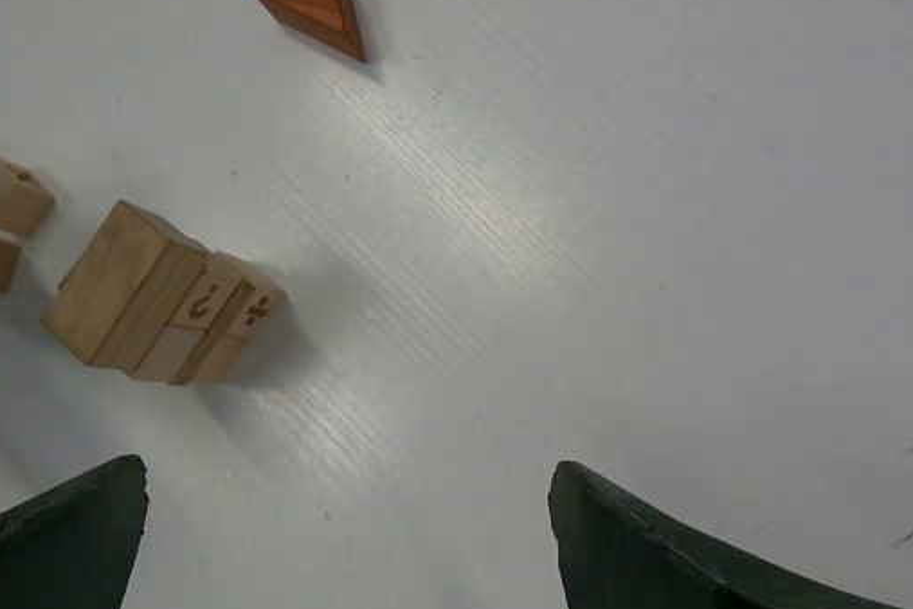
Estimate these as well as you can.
(1) Would the wood block tower at <159, 309> have to move leftward in the picture to reach its centre?
Solution: no
(2) Would a gripper starting at the right edge of the image have less or more risk of hitting the wood block tower at <159, 309> than one at the left edge?
Solution: less
